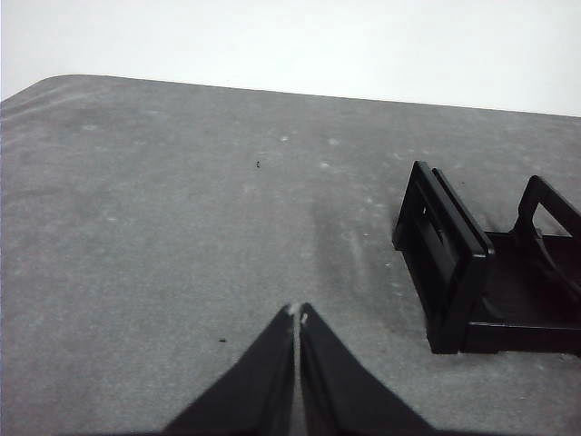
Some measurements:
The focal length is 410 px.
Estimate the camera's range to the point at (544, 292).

31.6 cm.

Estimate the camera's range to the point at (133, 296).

28.5 cm.

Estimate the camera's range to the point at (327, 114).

63.8 cm.

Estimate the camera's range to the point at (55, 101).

58.2 cm.

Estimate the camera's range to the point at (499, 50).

66.6 cm.

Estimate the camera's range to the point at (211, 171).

44.8 cm.

